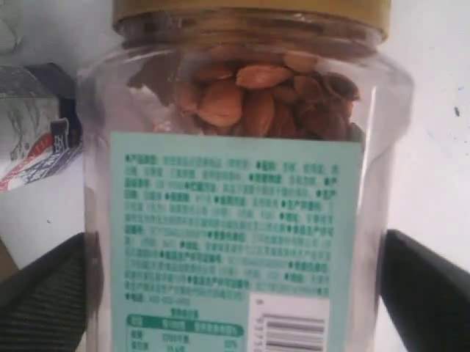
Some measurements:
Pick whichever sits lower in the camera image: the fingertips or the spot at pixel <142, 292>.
The spot at pixel <142, 292>.
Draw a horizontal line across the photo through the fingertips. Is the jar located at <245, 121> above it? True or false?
True.
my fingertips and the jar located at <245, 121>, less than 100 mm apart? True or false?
True.
